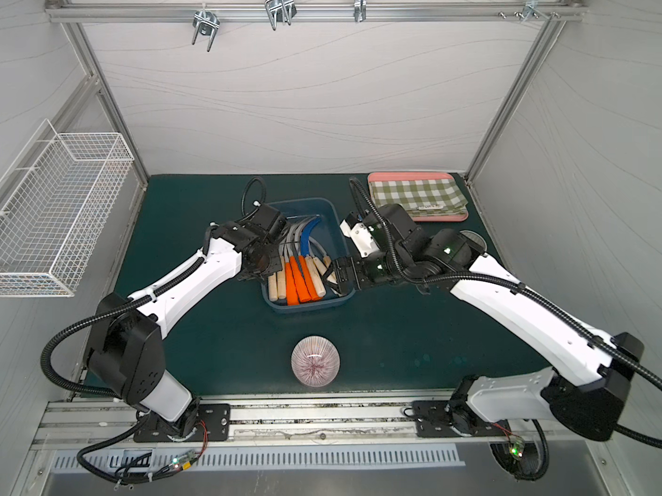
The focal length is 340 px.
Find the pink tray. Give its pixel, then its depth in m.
(374, 177), 1.248 m
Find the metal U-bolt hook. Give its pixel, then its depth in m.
(279, 8), 0.784 m
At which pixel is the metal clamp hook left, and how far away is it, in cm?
(205, 21), 81.1 cm
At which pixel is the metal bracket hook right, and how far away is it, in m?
(531, 5), 0.780 m
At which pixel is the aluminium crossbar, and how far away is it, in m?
(550, 10), 0.812 m
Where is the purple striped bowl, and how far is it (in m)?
(315, 361), 0.824 m
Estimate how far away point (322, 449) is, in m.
0.727
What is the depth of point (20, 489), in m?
0.684
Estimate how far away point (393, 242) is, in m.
0.547
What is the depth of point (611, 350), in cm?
41.1
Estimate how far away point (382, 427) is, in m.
0.748
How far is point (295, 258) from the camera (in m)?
1.009
